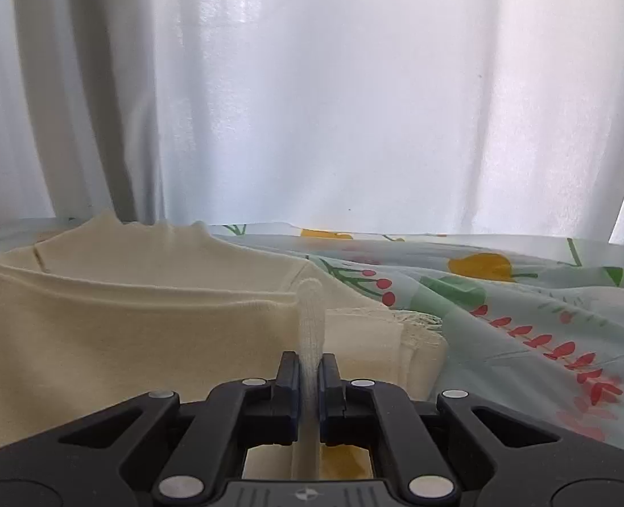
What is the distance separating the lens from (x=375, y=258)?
0.413 m

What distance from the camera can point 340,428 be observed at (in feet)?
0.300

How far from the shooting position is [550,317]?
283 millimetres

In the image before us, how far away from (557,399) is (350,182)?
296 millimetres

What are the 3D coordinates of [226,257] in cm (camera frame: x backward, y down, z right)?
(-37.0, 0.3, -7.5)

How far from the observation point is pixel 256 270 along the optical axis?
35.4 centimetres

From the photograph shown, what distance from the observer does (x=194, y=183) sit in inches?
17.87

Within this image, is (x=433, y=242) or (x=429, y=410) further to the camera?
(x=433, y=242)

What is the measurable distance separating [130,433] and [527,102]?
41.0 cm

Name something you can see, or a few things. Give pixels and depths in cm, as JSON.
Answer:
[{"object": "printed sheet", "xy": [557, 333], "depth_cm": 27.3}]

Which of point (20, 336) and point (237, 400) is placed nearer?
point (237, 400)

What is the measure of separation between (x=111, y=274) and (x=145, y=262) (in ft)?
0.114

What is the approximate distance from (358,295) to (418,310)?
4.6cm

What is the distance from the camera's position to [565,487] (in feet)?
0.162

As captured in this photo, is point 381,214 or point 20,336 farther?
point 381,214

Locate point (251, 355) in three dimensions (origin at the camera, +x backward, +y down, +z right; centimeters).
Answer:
(-16.6, 4.1, -2.4)

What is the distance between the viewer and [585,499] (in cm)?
4.6

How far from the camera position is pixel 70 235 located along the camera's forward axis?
0.389 meters
